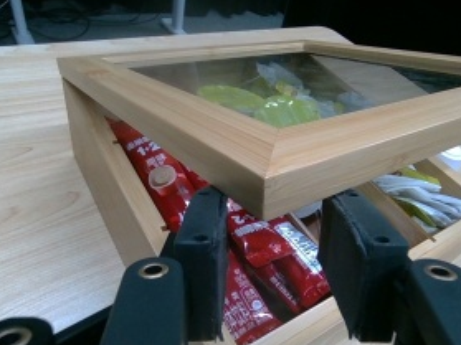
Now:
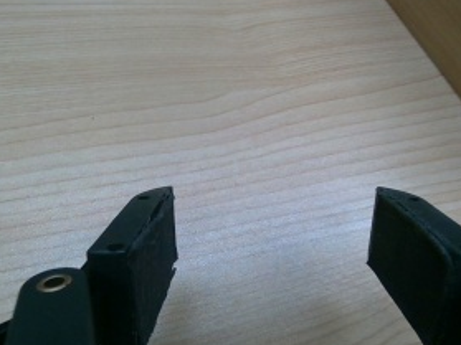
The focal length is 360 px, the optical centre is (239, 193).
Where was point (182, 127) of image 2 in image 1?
out of view
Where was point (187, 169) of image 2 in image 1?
out of view
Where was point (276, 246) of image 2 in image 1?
out of view
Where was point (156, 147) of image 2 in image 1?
out of view
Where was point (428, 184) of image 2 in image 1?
out of view
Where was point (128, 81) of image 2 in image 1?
out of view
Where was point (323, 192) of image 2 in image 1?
out of view
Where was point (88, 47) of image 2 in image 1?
out of view
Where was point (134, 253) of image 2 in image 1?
on the gripper
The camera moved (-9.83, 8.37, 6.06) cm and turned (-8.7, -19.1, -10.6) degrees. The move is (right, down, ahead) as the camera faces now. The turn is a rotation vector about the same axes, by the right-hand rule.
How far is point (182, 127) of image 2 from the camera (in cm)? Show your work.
Same point in image 1: out of view, so can't triangulate
Depth by eye ~ 15.5 cm
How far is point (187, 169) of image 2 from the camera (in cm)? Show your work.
Same point in image 1: out of view, so can't triangulate
Depth by eye ~ 14.3 cm
